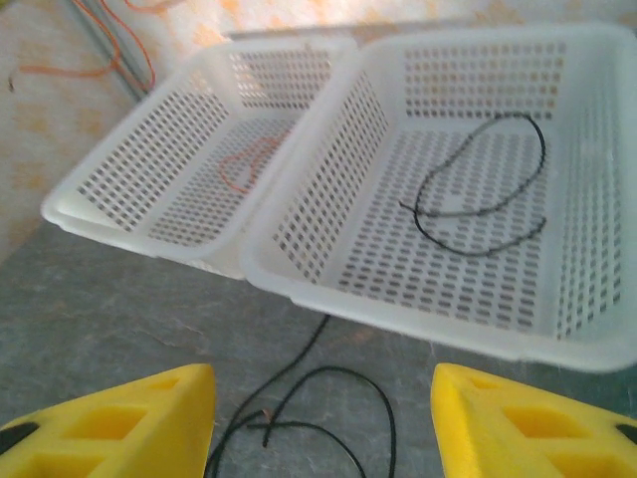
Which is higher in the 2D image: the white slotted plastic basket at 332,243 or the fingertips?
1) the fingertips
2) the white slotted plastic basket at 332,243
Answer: 2)
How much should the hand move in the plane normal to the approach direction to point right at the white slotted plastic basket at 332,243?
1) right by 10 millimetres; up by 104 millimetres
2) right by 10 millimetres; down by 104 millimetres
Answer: 2)
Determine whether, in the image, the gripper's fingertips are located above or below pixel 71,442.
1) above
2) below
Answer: 1)
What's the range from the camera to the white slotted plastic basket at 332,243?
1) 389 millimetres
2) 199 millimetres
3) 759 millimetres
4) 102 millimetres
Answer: 1)
